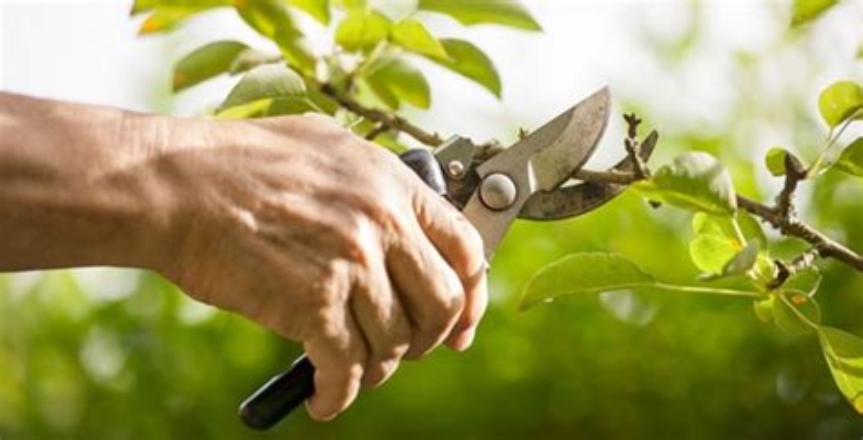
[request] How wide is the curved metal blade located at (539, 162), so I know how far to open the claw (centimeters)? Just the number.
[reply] 2.5
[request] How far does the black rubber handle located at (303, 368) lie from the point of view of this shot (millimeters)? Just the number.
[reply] 1062
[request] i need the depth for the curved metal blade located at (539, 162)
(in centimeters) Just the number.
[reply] 110.6
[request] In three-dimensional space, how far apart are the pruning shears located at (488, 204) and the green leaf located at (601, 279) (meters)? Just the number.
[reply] 0.069
